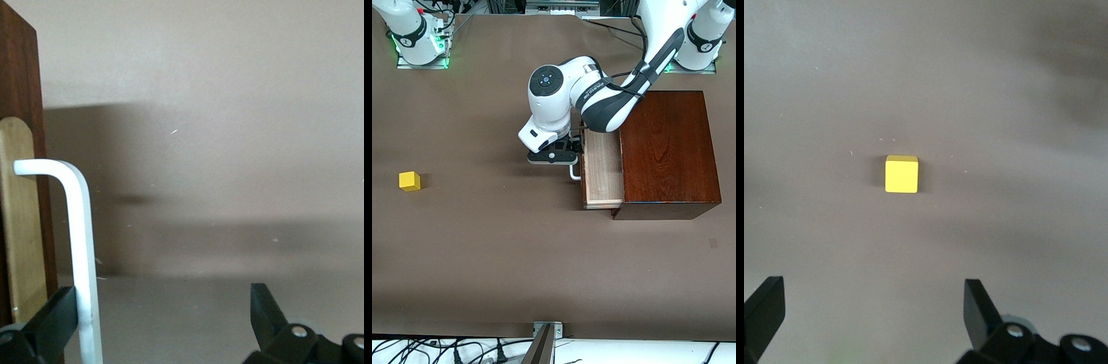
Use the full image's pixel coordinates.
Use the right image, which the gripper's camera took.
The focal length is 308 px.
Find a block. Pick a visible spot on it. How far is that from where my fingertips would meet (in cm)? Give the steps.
Where the fingertips would meet: pixel (877, 286), depth ≈ 16.4 cm
Block: pixel (902, 175), depth ≈ 46.6 cm
Forward = object depth - fingertip depth = 46.6 - 16.4 = 30.2 cm
Right of the fingertips ≈ 1.8 cm
Down from the fingertips ≈ -6.0 cm
Total distance = √(forward² + right² + down²) = √(30.2² + 1.8² + (-6.0)²) = 30.8 cm
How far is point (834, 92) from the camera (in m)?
0.488
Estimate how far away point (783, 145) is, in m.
0.512
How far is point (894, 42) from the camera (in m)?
0.466
